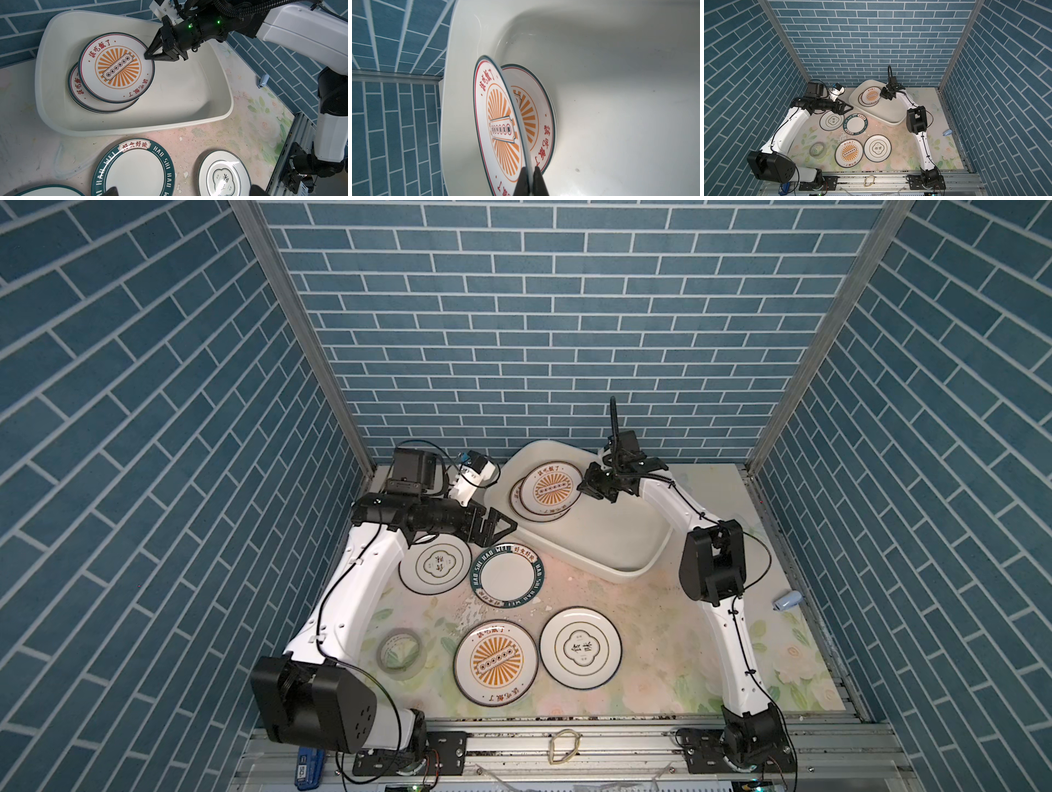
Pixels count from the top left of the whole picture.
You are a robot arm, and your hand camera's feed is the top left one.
Compared with the fingertips, the plastic bin seen at (142, 128) sits off to the side by 0.083m to the left.
Looking down the gripper's axis, the fingertips are behind the plastic bin seen at (142, 128) by 0.179m.
